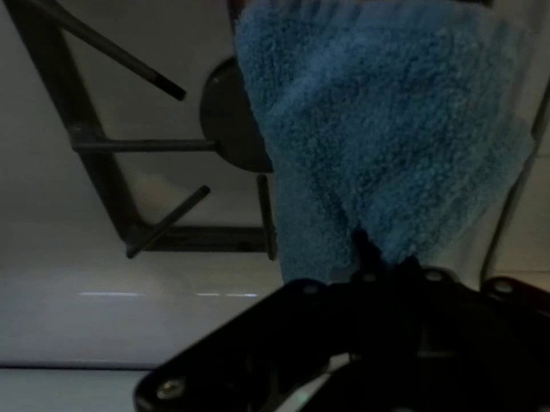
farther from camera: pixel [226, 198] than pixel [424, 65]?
Yes.
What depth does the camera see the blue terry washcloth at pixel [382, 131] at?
12 centimeters.
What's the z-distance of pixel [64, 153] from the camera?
32 centimeters.
